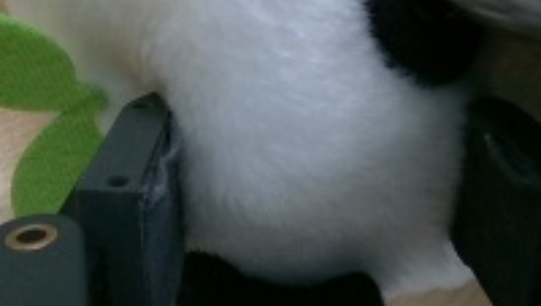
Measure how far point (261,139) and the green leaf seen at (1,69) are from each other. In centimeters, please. That's roughly 5.9cm.
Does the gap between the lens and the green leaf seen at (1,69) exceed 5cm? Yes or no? Yes
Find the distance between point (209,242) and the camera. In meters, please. I'd say 0.093m.
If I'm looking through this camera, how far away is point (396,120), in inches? The depth is 3.3in.
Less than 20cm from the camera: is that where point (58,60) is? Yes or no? Yes
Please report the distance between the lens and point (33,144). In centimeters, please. Somewhere near 12.4cm.
